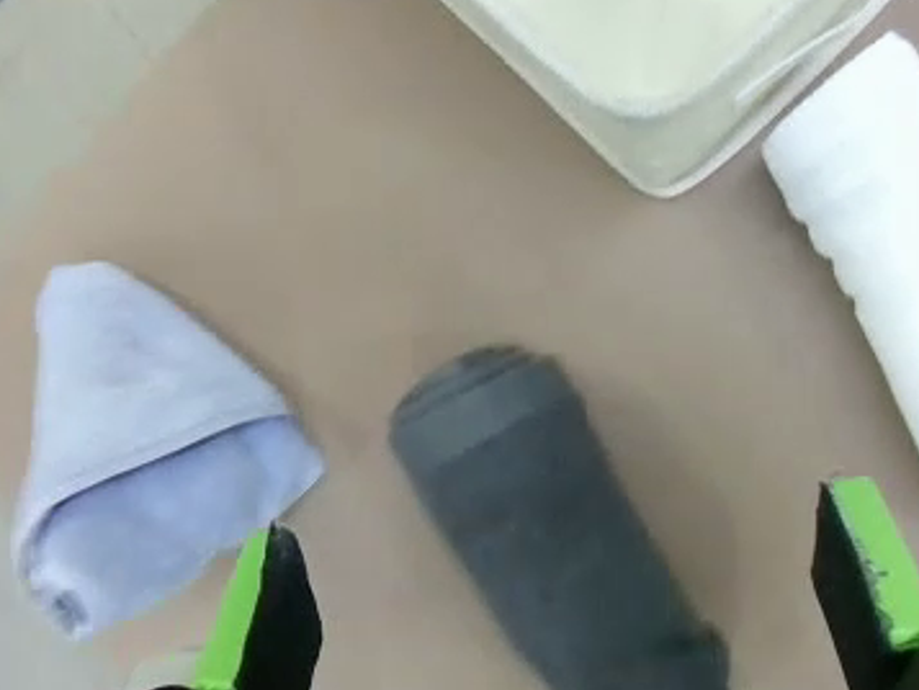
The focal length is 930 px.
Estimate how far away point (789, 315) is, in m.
0.42
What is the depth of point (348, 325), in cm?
48.1
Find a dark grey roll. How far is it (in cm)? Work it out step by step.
Pixel: (500, 454)
Opposite edges: (489, 606), (636, 520)
Span in pixels = √((636 − 489)² + (606 − 520)²) = 170 px
Actual span ≈ 7.4 cm
Depth = focal length × actual span ÷ span in pixels = 930 × 7.4 ÷ 170 = 40.5 cm
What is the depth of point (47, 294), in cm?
49.9
